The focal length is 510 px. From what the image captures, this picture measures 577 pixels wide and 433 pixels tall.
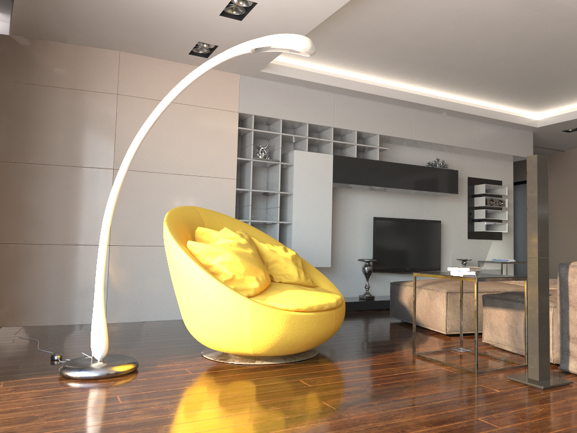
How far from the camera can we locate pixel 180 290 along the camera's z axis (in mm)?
3066

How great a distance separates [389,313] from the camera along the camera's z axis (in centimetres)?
559

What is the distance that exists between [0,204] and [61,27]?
1.58 metres

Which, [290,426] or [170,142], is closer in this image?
[290,426]

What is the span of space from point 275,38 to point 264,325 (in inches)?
60.0

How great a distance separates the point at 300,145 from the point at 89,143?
2.18 meters

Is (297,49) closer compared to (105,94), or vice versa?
(297,49)

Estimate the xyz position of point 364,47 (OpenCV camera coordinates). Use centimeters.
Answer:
(75, -166, 496)

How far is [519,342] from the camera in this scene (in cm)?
334

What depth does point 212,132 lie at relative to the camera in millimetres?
5266

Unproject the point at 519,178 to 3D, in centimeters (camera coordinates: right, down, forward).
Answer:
(456, -76, 967)

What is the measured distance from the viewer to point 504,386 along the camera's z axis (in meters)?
2.63

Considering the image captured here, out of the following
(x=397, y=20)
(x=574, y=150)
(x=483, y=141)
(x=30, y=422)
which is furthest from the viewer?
(x=574, y=150)

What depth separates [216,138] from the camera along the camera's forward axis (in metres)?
5.28

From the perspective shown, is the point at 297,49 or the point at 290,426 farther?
the point at 297,49

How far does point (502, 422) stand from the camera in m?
2.08

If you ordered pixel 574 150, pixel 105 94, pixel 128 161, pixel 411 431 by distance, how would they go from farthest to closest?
pixel 574 150
pixel 105 94
pixel 128 161
pixel 411 431

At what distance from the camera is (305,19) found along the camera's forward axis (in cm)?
400

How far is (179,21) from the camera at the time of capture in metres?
4.19

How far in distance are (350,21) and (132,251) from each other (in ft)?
9.42

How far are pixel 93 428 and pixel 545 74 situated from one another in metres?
5.43

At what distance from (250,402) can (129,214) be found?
116 inches

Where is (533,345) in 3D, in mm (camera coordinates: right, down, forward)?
(1353, 716, 2708)
